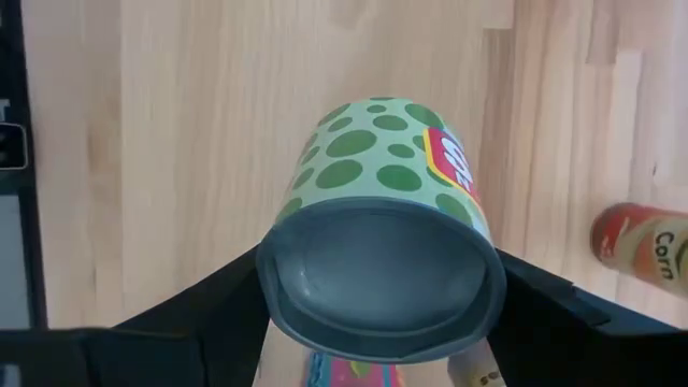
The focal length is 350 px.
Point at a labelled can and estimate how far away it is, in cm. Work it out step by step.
Location: (639, 237)
Edge pixels: (637, 277), (649, 207)
Size in the image = √((649 - 637)² + (277 - 207)²) = 71 px
Physical size ≈ 6.3 cm
Depth = focal length × physical size / size in the image = 350 × 6.3 / 71 = 31.1 cm
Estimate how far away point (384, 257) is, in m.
0.09
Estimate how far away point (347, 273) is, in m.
0.10
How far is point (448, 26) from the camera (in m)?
0.33
